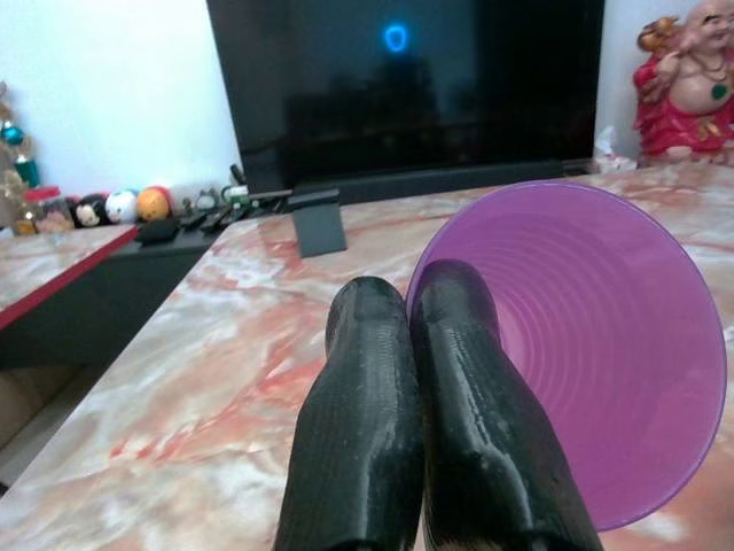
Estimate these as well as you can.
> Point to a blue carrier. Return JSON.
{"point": null}
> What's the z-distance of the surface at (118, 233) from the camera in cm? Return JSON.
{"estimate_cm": 87.9}
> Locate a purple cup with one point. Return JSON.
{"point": [598, 344]}
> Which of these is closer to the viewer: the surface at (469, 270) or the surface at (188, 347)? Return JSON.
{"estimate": "surface at (469, 270)"}
